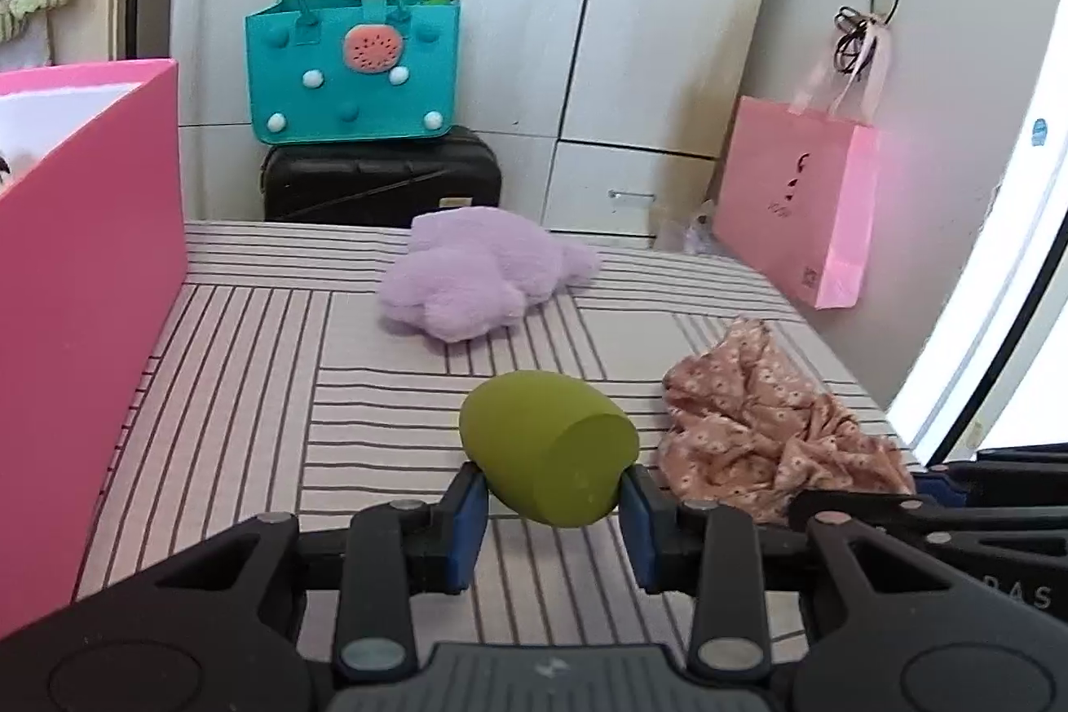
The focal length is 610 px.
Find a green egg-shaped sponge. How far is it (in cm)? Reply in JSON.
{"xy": [549, 448], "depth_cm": 13.4}
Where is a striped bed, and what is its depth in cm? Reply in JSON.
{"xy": [382, 422], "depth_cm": 22.6}
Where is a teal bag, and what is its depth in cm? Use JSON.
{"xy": [354, 63], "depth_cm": 72.5}
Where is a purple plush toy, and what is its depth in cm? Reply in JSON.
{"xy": [480, 283], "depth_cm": 26.7}
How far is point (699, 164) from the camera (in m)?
1.193
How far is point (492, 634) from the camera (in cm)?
16.3
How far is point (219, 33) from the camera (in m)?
0.809
